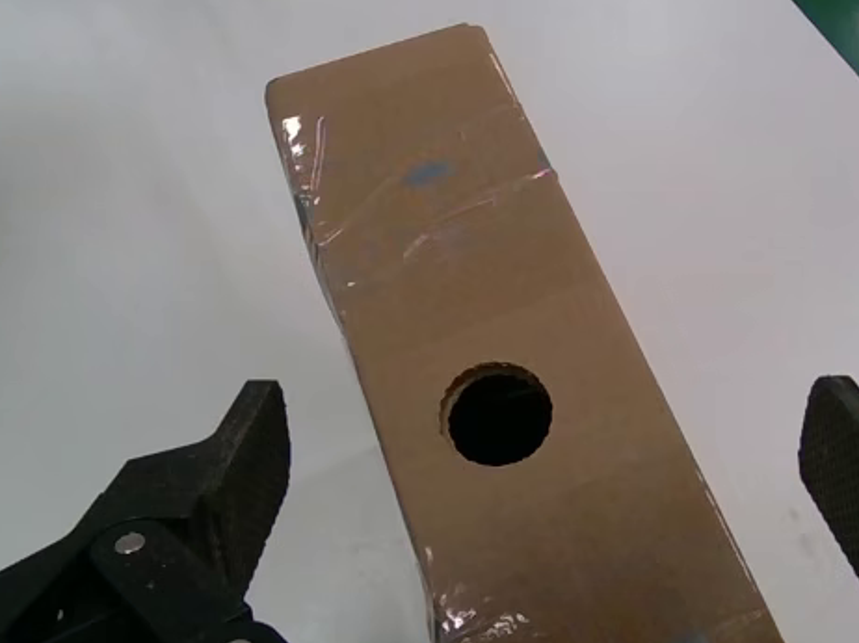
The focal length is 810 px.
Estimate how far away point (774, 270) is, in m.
0.384
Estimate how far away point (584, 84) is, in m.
0.432
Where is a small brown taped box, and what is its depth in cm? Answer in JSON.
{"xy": [560, 597], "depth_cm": 13.1}
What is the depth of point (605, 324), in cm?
14.8
